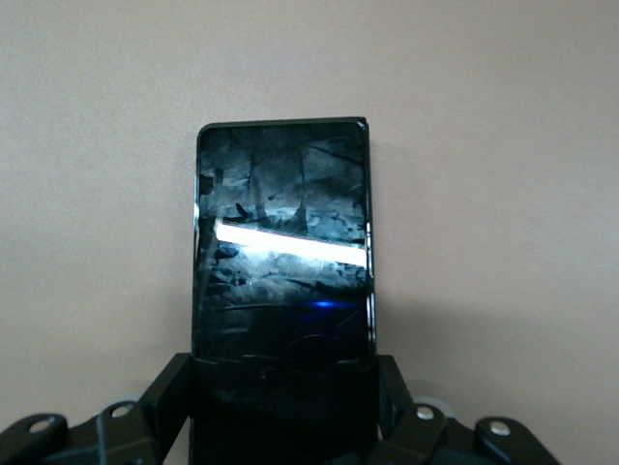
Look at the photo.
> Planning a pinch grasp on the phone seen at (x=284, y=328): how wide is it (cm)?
7.1 centimetres, roughly.
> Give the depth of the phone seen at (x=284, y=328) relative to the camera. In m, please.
0.146 metres from the camera.
